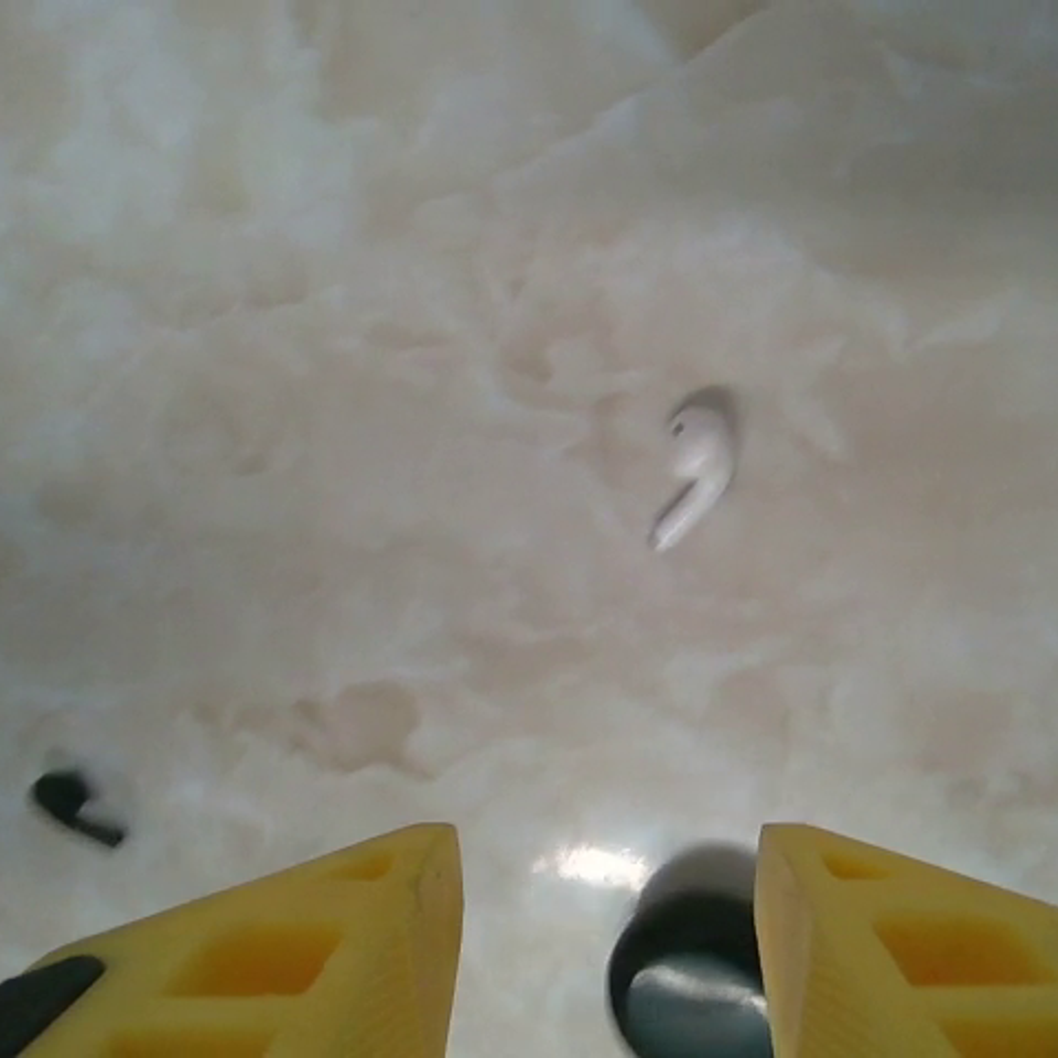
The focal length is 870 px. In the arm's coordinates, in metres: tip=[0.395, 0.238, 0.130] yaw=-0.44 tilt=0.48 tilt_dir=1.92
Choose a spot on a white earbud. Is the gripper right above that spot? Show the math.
White earbud: at (697, 470)
Going straight down, the gripper lands at: (774, 636)
Offset right in the image ≈ -0.018 m
Offset up in the image ≈ 0.038 m
Image right, in the arm's axes = (cos(yaw), sin(yaw)) = (cos(-0.44), sin(-0.44)) = (0.905, -0.426)
Image up, in the arm's axes = (-sin(yaw), cos(yaw)) = (0.426, 0.905)
Move = offset right × image right + offset up × image up = -0.018 × (0.905, -0.426) + 0.038 × (0.426, 0.905) = (0.000, 0.042) m
Goal = tip + move = (0.395, 0.238) + (0.000, 0.042) = (0.395, 0.280) m
Distance to move = √(0.000² + 0.042²) = 0.042 m
Lined up (within 0.02 m)? 0.042 ≥ 0.02, so no
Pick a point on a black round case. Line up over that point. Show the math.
Black round case: at (691, 981)
Going straight down, the gripper lands at: (774, 636)
Offset right in the image ≈ -0.015 m
Offset up in the image ≈ -0.079 m
Image right, in the arm's axes = (cos(yaw), sin(yaw)) = (cos(-0.44), sin(-0.44)) = (0.905, -0.426)
Image up, in the arm's axes = (-sin(yaw), cos(yaw)) = (0.426, 0.905)
Move = offset right × image right + offset up × image up = -0.015 × (0.905, -0.426) + (-0.079) × (0.426, 0.905) = (-0.047, -0.065) m
Goal = tip + move = (0.395, 0.238) + (-0.047, -0.065) = (0.348, 0.173) m
Distance to move = √((-0.047)² + (-0.065)²) = 0.080 m
Lined up before moving (within 0.02 m)? 0.080 ≥ 0.02, so no
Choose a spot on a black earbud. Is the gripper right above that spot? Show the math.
Black earbud: at (78, 807)
Going straight down, the gripper lands at: (774, 636)
Offset right in the image ≈ -0.211 m
Offset up in the image ≈ -0.070 m
Image right, in the arm's axes = (cos(yaw), sin(yaw)) = (cos(-0.44), sin(-0.44)) = (0.905, -0.426)
Image up, in the arm's axes = (-sin(yaw), cos(yaw)) = (0.426, 0.905)
Move = offset right × image right + offset up × image up = -0.211 × (0.905, -0.426) + (-0.070) × (0.426, 0.905) = (-0.221, 0.027) m
Goal = tip + move = (0.395, 0.238) + (-0.221, 0.027) = (0.174, 0.265) m
Distance to move = √((-0.221)² + 0.027²) = 0.223 m
Lined up (within 0.02 m)? 0.223 ≥ 0.02, so no
